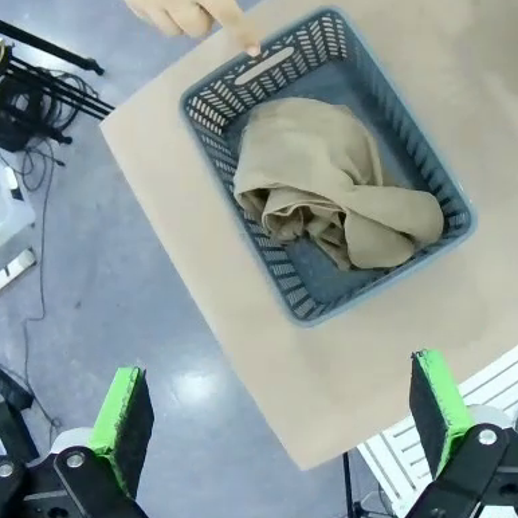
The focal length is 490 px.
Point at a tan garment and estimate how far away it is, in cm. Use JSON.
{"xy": [309, 177], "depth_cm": 45.3}
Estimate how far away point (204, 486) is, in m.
1.509
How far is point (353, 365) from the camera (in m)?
0.601
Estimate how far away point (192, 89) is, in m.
0.554
